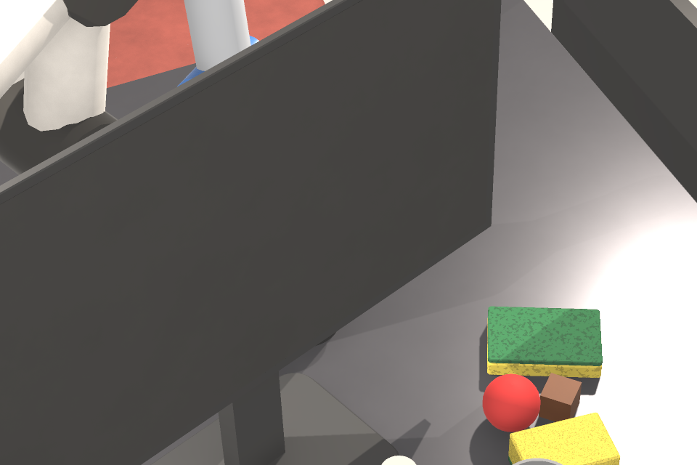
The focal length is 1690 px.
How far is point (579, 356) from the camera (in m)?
1.703
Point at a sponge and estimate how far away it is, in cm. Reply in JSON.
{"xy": [544, 341], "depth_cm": 171.9}
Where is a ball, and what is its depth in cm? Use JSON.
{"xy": [511, 402], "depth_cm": 162.9}
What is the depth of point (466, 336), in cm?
176.1
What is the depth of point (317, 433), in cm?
166.0
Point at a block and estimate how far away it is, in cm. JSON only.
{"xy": [560, 398], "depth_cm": 165.5}
